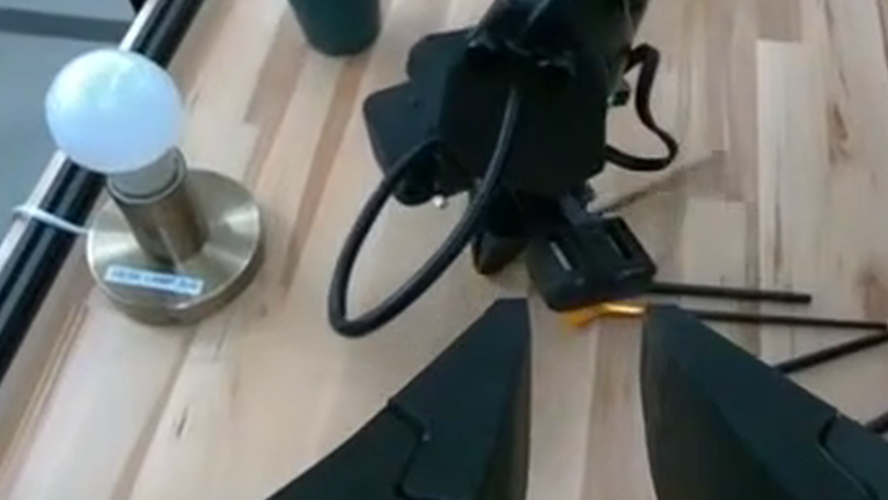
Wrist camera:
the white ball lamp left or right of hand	left
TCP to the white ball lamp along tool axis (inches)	13
